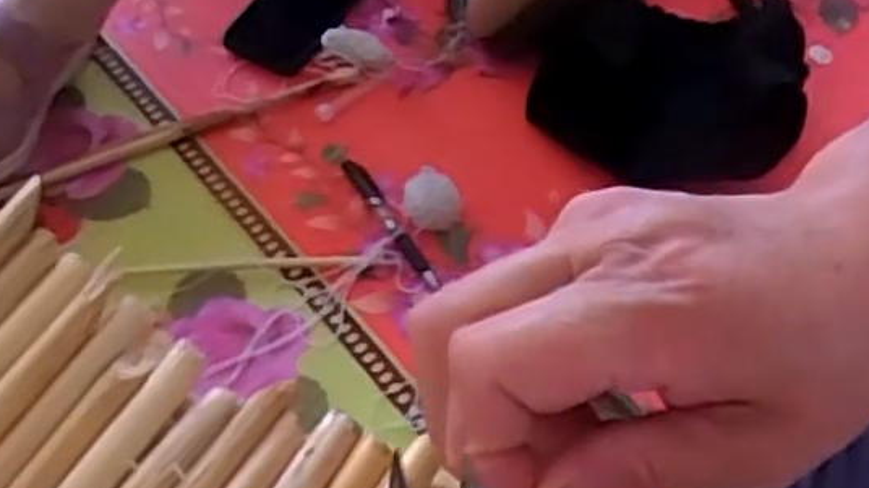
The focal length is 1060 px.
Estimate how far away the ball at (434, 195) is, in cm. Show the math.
Opposite edges: (429, 165), (429, 232)
Actual span parallel to the image plane ≈ 5.2 cm
Span in the image = 232 − 165 = 67 px
Distance = focal length × actual span / span in the image = 1060 × 5.2 / 67 = 82.3 cm
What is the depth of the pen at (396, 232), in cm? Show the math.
Opposite edges: (345, 158), (434, 290)
Actual span parallel to the image plane ≈ 12.5 cm
Span in the image = √((434 − 345)² + (290 − 158)²) = 159 px
Distance = focal length × actual span / span in the image = 1060 × 12.5 / 159 = 83.3 cm
